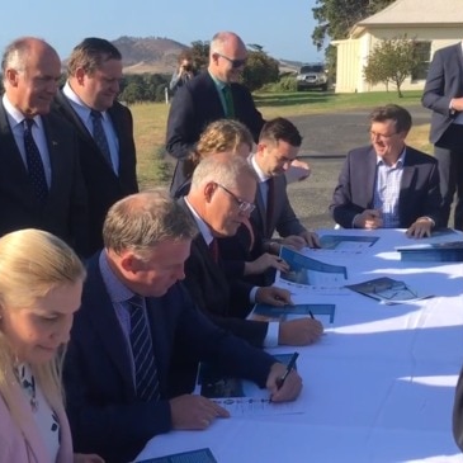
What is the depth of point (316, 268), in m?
3.449
